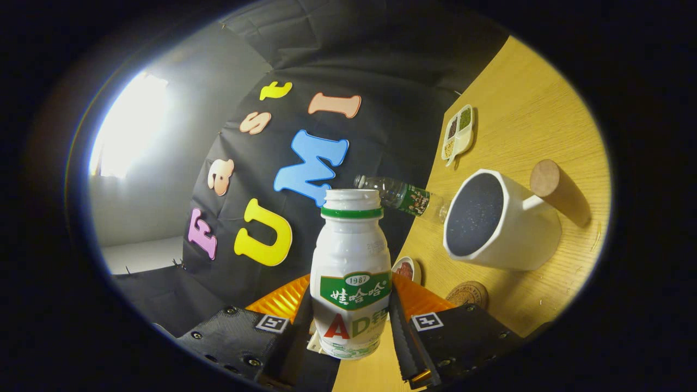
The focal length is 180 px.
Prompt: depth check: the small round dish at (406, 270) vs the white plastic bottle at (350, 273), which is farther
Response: the small round dish

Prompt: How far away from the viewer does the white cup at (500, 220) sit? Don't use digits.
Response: sixty-six millimetres

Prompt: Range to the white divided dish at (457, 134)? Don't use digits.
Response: three hundred seventy-one millimetres

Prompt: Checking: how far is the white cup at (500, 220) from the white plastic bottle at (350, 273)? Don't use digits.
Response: eighty-six millimetres

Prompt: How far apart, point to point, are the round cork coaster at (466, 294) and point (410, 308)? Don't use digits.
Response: one hundred fourteen millimetres

